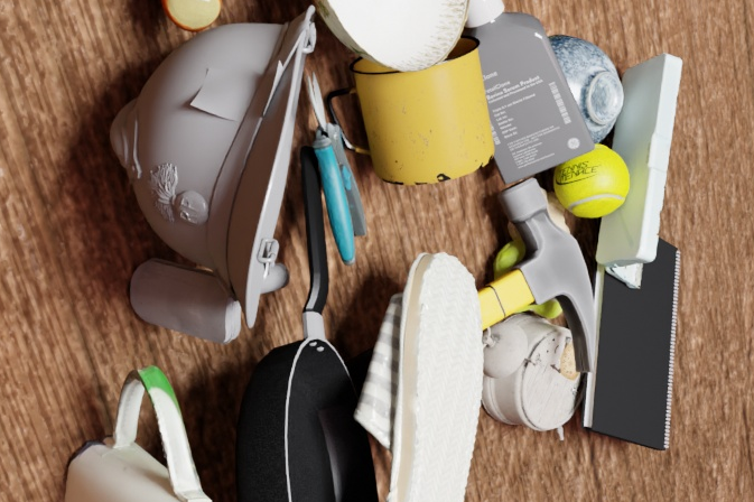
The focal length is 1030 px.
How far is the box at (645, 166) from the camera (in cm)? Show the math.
Opposite edges: (664, 53), (629, 287)
True size ≈ 22.1 cm
Apparent size = √((664 − 629)² + (287 − 53)²) = 237 px
Distance from the camera = focal length × true size ÷ apparent size = 1030 × 22.1 ÷ 237 = 96.0 cm
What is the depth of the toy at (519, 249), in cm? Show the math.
Opposite edges: (549, 194), (541, 317)
True size ≈ 11.2 cm
Apparent size = √((549 − 541)² + (317 − 194)²) = 123 px
Distance from the camera = focal length × true size ÷ apparent size = 1030 × 11.2 ÷ 123 = 93.8 cm
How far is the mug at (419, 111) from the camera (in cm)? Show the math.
Opposite edges: (331, 121), (485, 91)
True size ≈ 12.3 cm
Apparent size = √((485 − 331)² + (121 − 91)²) = 157 px
Distance from the camera = focal length × true size ÷ apparent size = 1030 × 12.3 ÷ 157 = 80.7 cm
